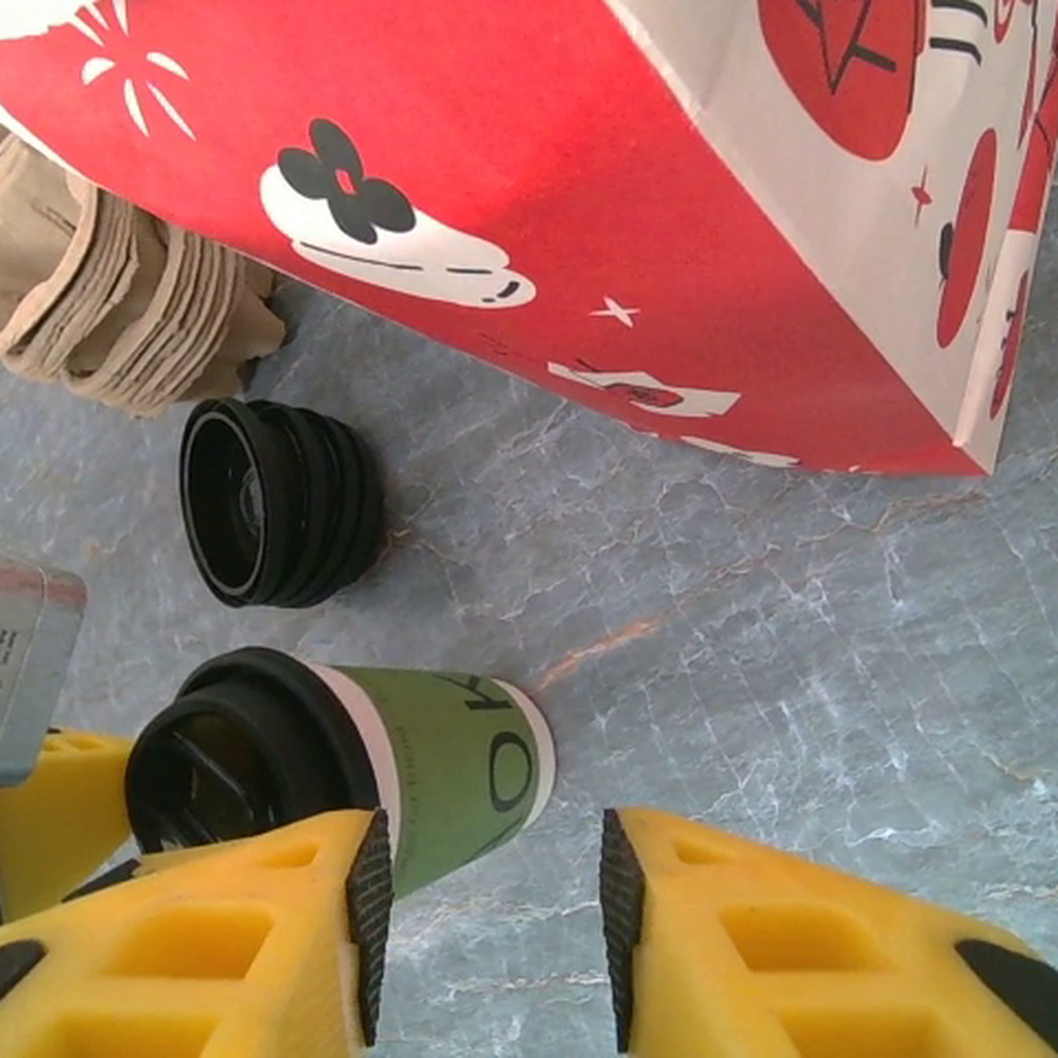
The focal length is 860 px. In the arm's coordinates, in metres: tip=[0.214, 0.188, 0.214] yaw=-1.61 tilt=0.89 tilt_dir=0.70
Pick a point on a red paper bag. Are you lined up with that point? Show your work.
Red paper bag: pixel (660, 199)
Where the gripper would land, going straight down: (939, 729)
Gap right in the picture ≈ 0.022 m, ignoring height (the point only appears left of the landing spot because of the viewpoint)
Gap up in the picture ≈ 0.069 m
Picture right, in the arm's axes = (cos(yaw), sin(yaw)) = (cos(-1.61), sin(-1.61)) = (-0.039, -0.999)
Picture up, in the arm's axes = (-sin(yaw), cos(yaw)) = (0.999, -0.039)
Move = gap right × picture right + gap up × picture up = 0.022 × (-0.039, -0.999) + 0.069 × (0.999, -0.039) = (0.068, -0.025) m
Target = tip + move = (0.214, 0.188) + (0.068, -0.025) = (0.282, 0.163) m
Distance to move = √(0.068² + (-0.025)²) = 0.072 m
Lined up (within 0.02 m)? 0.072 ≥ 0.02, so no
